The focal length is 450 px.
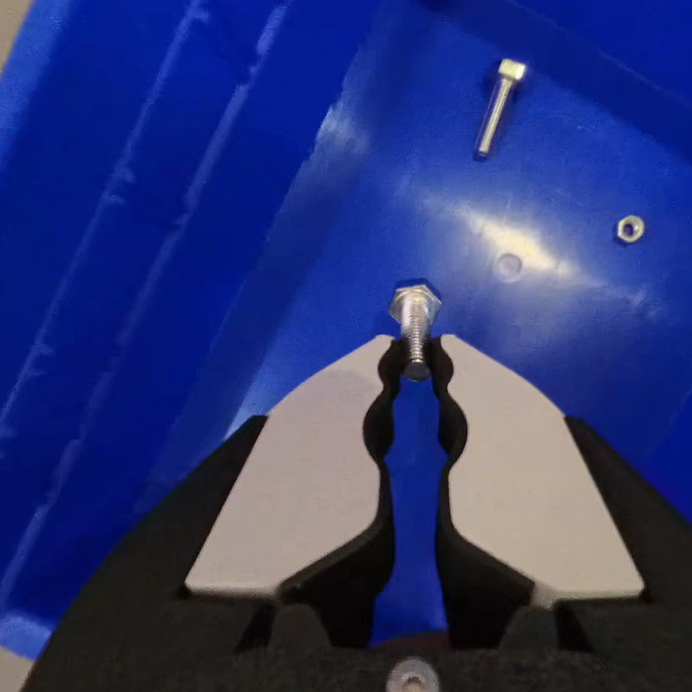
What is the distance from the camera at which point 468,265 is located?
0.589 ft

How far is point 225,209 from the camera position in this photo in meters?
0.162

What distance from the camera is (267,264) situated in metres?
0.193

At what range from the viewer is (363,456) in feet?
0.274

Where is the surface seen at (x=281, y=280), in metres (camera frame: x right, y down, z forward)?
(-0.023, -0.026, 0.192)

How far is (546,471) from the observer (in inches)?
2.95

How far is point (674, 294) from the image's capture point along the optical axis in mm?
165

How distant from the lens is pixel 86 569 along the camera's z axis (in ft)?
0.600

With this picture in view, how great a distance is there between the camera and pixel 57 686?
56 mm

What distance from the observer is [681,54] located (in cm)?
14.8

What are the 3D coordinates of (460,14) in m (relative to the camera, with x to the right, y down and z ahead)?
(0.046, -0.127, 0.177)

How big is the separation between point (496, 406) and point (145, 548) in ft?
0.223

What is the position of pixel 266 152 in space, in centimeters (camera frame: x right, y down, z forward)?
(-2.4, -6.5, 16.6)
